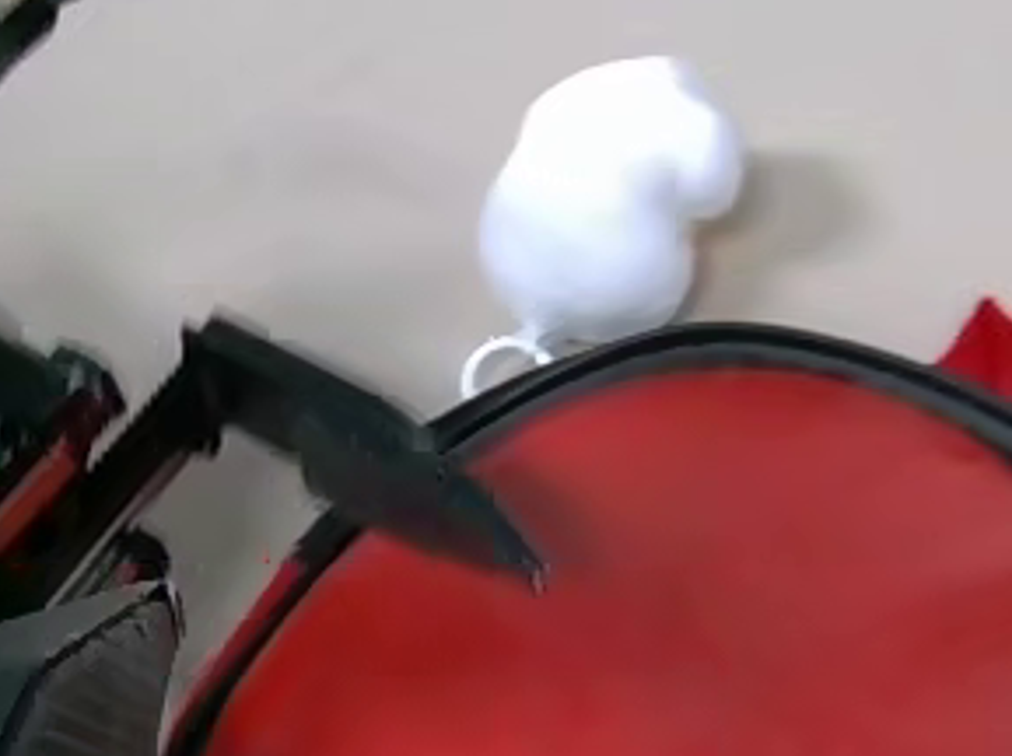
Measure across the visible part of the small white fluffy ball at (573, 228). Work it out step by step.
Actual span ≈ 5.0 cm
Endpoints: (490, 187), (690, 287)
Apparent span = √((690 − 490)² + (287 − 187)²) = 224 px
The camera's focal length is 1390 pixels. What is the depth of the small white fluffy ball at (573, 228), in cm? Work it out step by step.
Distance from the camera = focal length × actual span / apparent span = 1390 × 5.0 / 224 = 31.0 cm
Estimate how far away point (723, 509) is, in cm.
25.8
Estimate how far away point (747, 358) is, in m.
0.276
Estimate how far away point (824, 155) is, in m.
0.324
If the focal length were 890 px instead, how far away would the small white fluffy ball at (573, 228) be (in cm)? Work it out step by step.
Distance from the camera = focal length × actual span / apparent span = 890 × 5.0 / 224 = 19.9 cm
